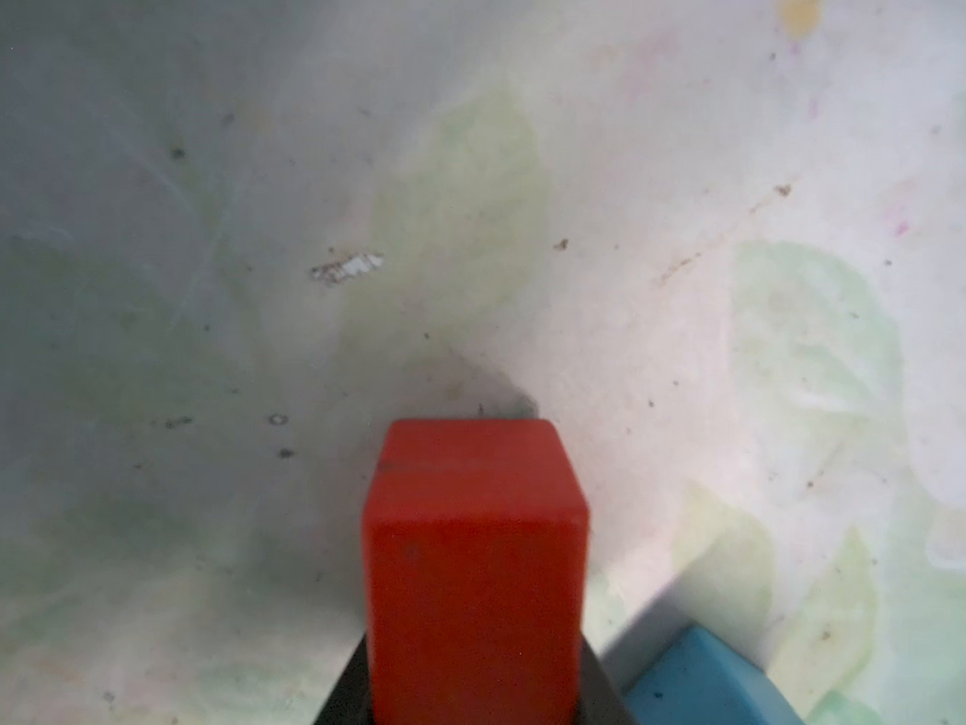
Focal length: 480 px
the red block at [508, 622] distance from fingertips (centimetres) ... 3.4
